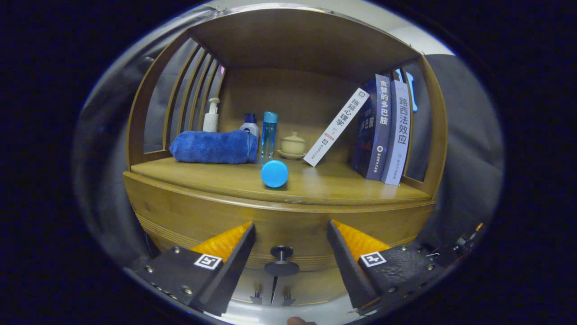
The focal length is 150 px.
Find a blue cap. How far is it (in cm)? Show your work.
Position in the image: (275, 170)
Opposite edges: (260, 173), (287, 173)
Apparent size = 287 − 260 = 27 px
Actual size ≈ 3.0 cm
Distance = focal length × actual size ÷ apparent size = 150 × 3.0 ÷ 27 = 16.7 cm
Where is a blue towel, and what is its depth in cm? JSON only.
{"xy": [199, 146], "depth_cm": 21.6}
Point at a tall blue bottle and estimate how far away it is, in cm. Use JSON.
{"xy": [269, 121], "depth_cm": 37.5}
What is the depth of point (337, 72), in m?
0.396
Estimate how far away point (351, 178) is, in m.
0.257
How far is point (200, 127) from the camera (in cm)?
35.4
